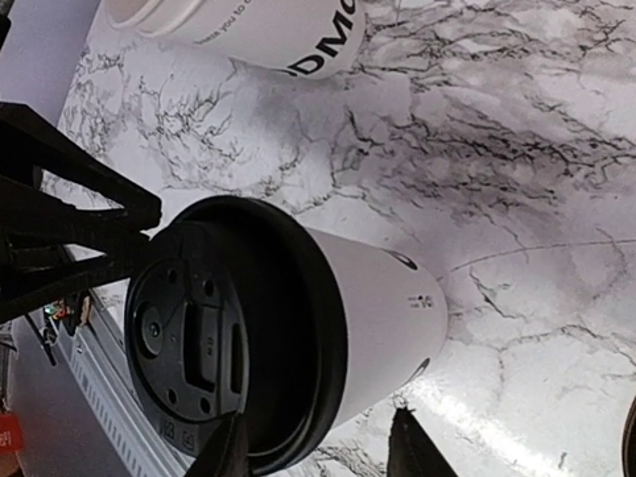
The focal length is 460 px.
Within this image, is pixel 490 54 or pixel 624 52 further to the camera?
pixel 490 54

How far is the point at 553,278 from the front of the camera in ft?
0.567

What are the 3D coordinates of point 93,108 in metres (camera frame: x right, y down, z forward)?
(-0.277, -0.156, 0.496)

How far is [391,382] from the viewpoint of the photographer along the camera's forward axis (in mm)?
148

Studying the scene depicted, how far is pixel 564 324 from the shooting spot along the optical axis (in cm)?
16.8

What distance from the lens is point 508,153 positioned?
0.618 feet

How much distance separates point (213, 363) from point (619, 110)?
18.1cm

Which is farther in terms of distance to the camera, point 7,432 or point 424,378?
point 7,432

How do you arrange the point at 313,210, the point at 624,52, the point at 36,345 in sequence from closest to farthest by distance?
the point at 624,52, the point at 313,210, the point at 36,345

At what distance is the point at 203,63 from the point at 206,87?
0.024 meters

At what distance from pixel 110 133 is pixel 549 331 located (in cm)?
45.2

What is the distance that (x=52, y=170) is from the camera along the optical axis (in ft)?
0.520

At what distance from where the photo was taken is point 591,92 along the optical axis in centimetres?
16.4

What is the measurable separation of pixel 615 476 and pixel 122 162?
0.458 meters

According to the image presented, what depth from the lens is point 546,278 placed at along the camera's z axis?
175 millimetres

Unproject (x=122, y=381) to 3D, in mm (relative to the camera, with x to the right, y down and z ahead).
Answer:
(-187, 140, 398)

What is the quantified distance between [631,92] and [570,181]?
0.156 feet

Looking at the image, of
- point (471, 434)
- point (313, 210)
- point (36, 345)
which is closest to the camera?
point (471, 434)

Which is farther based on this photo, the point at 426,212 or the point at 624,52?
the point at 426,212

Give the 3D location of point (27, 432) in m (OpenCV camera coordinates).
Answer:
(-0.505, 0.351, 0.639)

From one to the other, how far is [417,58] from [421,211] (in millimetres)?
80

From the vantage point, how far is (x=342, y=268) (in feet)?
0.426

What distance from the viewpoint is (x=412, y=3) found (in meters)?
0.223
